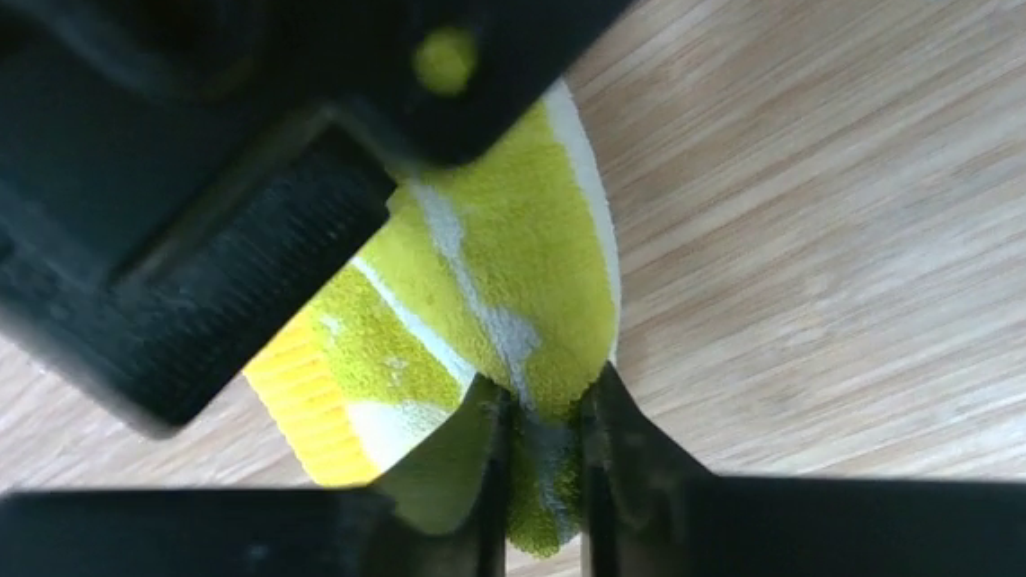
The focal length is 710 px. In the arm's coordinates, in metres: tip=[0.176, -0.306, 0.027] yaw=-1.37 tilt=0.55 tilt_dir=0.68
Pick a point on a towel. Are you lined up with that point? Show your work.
Towel: pixel (489, 272)
Where the gripper would land: (553, 376)
Error right in the image ≈ -0.006 m
Error up in the image ≈ 0.029 m
Image right, in the arm's axes = (cos(yaw), sin(yaw)) = (cos(-1.37), sin(-1.37)) = (0.199, -0.980)
Image up, in the arm's axes = (-sin(yaw), cos(yaw)) = (0.980, 0.199)
Move = error right × image right + error up × image up = -0.006 × (0.199, -0.980) + 0.029 × (0.980, 0.199) = (0.027, 0.012) m
New position = tip + move = (0.176, -0.306) + (0.027, 0.012) = (0.203, -0.294) m
Length of the move = √(0.027² + 0.012²) = 0.030 m
Lined up (within 0.02 m)? 0.030 ≥ 0.02, so no
